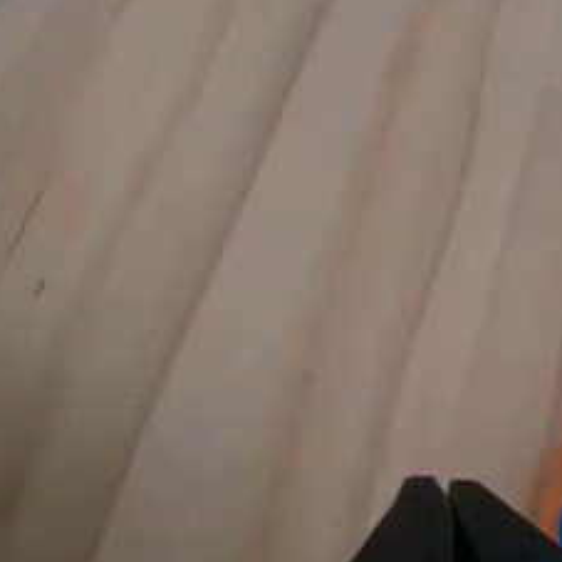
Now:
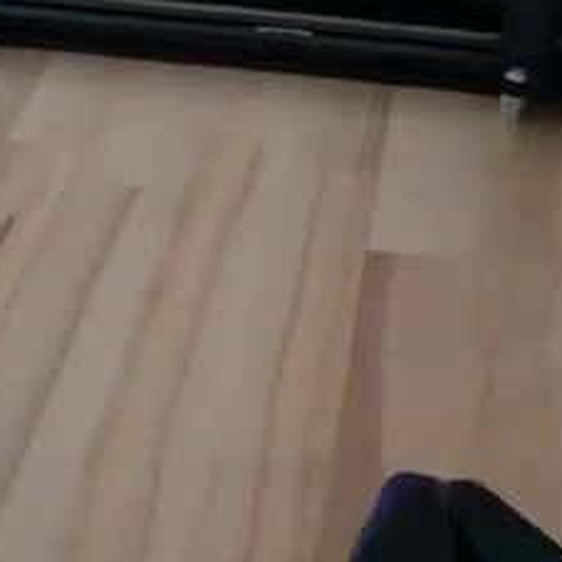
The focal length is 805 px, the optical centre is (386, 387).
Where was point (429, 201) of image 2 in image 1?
out of view
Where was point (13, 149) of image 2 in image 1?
out of view
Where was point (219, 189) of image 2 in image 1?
out of view
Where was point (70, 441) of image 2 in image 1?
[364, 53]
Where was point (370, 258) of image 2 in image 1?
out of view
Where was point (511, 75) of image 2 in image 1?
out of view
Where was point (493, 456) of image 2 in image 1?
out of view
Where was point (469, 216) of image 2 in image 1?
out of view
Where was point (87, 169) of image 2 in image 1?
out of view
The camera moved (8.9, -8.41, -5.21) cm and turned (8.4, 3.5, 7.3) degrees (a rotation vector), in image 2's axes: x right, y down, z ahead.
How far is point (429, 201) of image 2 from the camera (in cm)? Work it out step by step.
Match in image 1: out of view, so can't triangulate
Depth by eye ≈ 38.5 cm
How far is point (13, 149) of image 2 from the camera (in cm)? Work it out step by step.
Match in image 1: out of view, so can't triangulate
Depth by eye ≈ 39.5 cm
